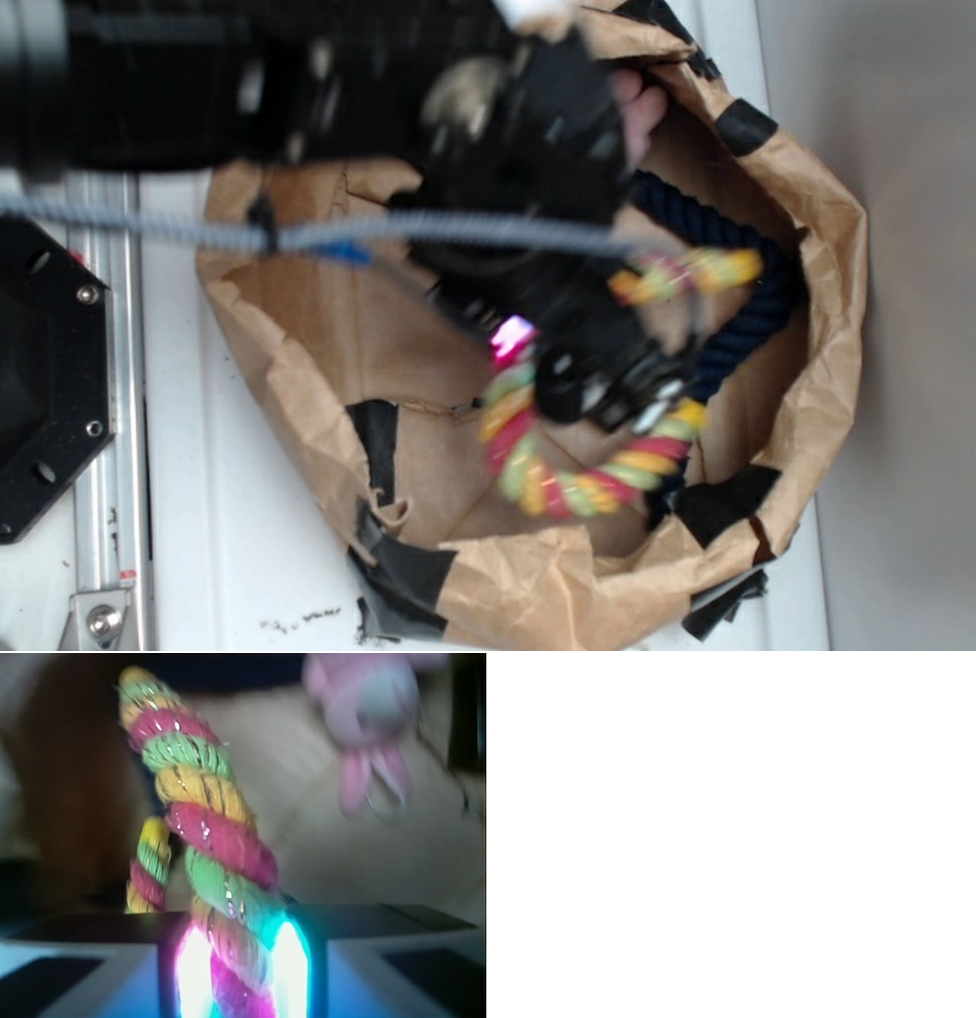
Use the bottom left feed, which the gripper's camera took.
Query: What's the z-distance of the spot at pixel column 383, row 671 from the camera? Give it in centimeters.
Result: about 8.7 cm
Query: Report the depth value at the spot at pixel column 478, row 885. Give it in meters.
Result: about 0.114 m
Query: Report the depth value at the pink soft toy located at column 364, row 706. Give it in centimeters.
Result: about 9.6 cm
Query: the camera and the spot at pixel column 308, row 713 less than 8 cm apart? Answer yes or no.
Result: no
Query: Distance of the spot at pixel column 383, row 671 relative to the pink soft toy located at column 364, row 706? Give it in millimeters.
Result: about 14 mm
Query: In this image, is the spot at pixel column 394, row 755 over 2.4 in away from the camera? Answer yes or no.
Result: yes
